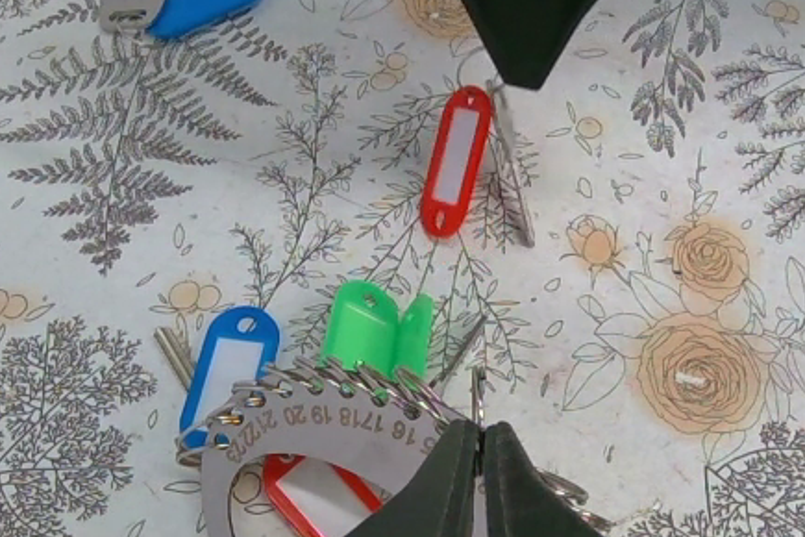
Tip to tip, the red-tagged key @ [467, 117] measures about 0.05 meters.
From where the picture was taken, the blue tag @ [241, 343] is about 0.22 meters away.
